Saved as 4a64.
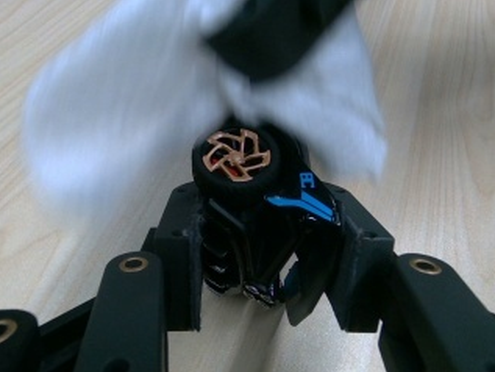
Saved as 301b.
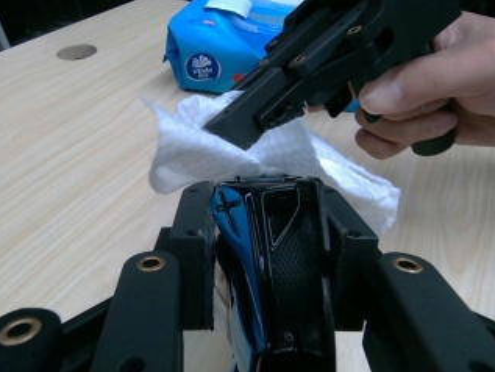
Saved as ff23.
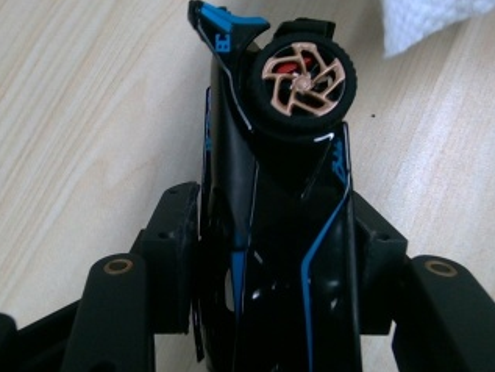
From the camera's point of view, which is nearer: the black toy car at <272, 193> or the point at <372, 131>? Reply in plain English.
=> The black toy car at <272, 193> is in front.
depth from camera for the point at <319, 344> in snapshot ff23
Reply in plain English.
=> 7.0 cm from the camera.
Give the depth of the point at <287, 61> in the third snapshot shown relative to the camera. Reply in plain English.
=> It's 5.8 cm away.
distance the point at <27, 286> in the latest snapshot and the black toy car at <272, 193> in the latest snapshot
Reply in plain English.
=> That's roughly 11.7 cm.
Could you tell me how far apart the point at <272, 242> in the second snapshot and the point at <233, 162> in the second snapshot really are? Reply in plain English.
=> I'd say 4.9 cm.
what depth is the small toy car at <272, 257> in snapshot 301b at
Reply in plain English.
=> Roughly 7.5 cm.
